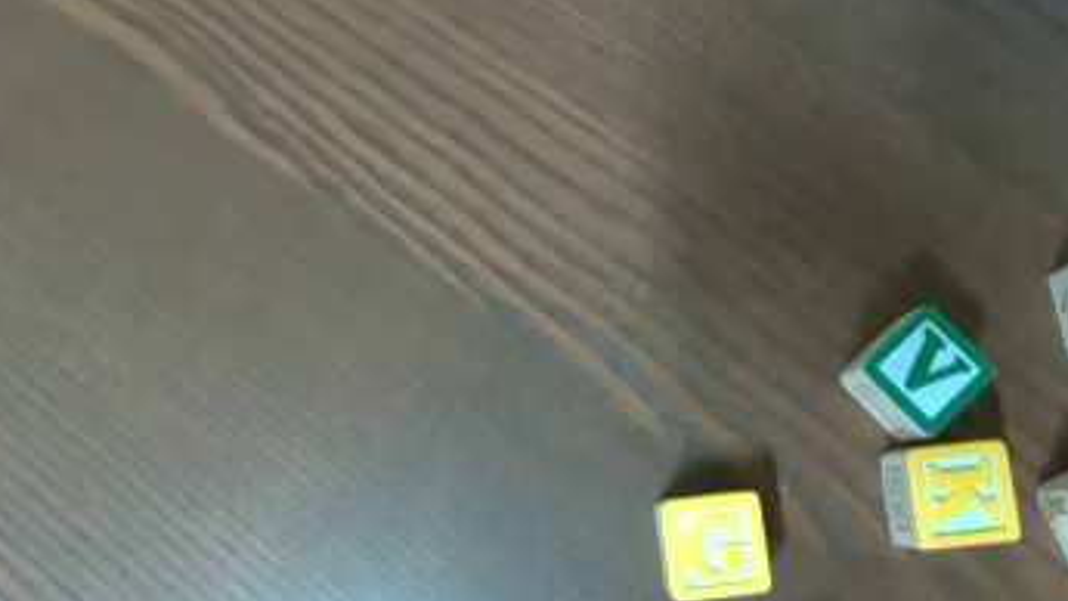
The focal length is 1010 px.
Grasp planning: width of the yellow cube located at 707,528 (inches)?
1.2 inches
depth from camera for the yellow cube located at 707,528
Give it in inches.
12.0 inches
